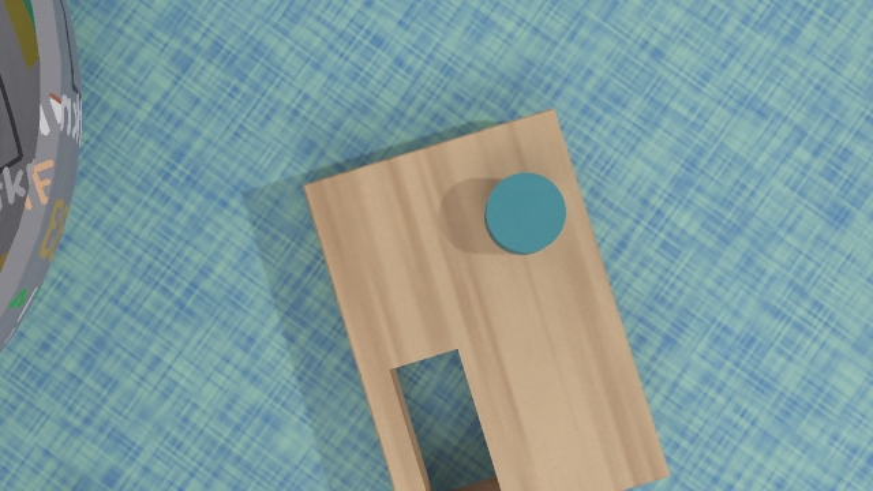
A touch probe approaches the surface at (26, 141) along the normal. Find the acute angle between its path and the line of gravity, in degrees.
42

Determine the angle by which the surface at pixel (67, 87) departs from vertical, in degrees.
2

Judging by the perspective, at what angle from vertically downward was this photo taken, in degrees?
3

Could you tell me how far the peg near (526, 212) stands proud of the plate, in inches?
0.6

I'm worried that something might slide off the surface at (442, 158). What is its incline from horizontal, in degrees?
0

